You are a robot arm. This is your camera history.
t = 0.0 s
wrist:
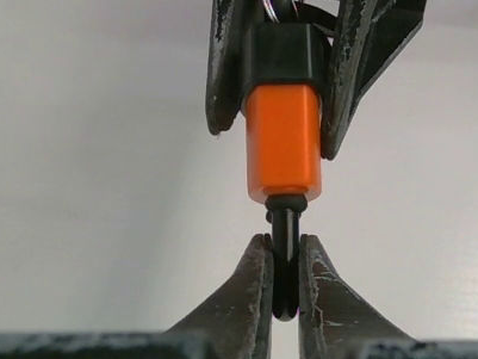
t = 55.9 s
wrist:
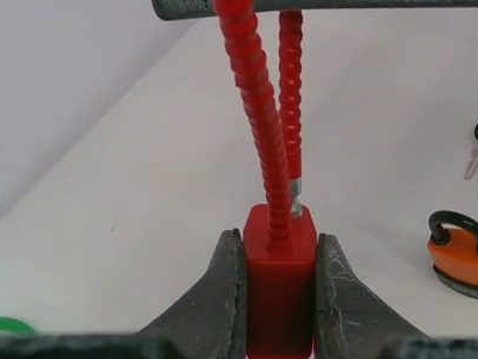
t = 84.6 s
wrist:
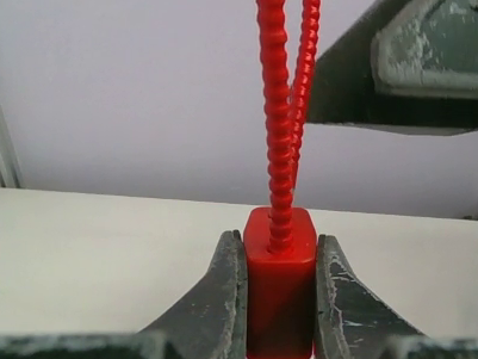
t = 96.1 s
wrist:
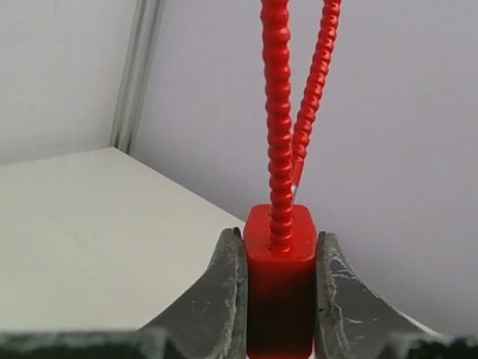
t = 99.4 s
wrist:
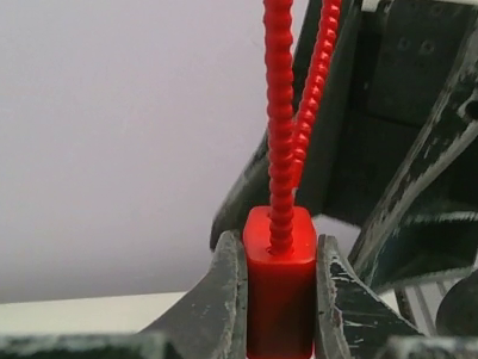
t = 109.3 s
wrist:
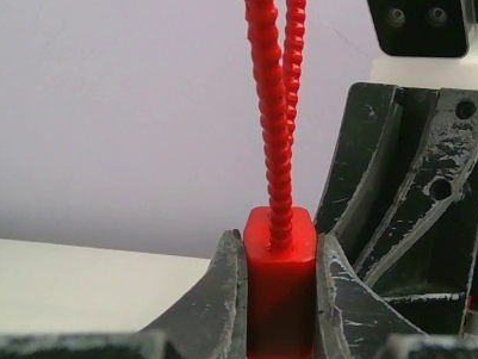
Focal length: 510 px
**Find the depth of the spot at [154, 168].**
748mm.

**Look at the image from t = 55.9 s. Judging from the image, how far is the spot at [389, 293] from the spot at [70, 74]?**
465mm.

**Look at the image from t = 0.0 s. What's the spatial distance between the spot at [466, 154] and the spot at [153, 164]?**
214mm.

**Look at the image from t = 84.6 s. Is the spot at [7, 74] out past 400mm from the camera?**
Yes.

